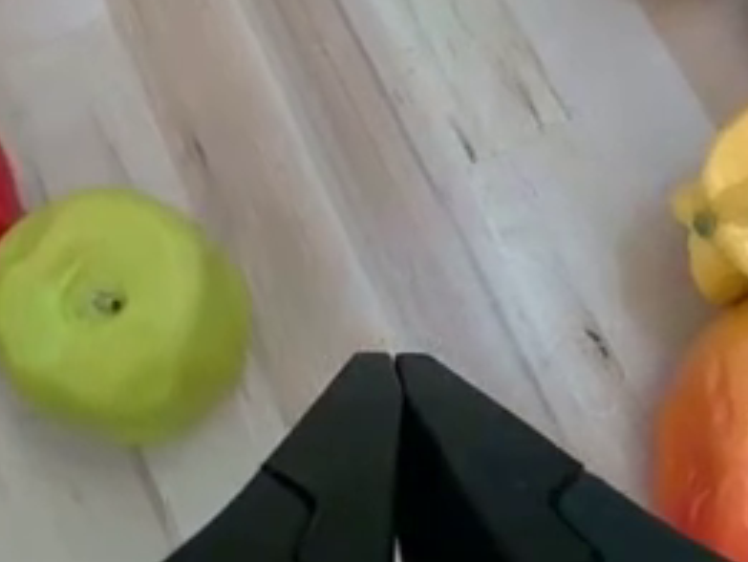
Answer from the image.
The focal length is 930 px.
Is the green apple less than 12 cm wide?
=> yes
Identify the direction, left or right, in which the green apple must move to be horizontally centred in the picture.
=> right
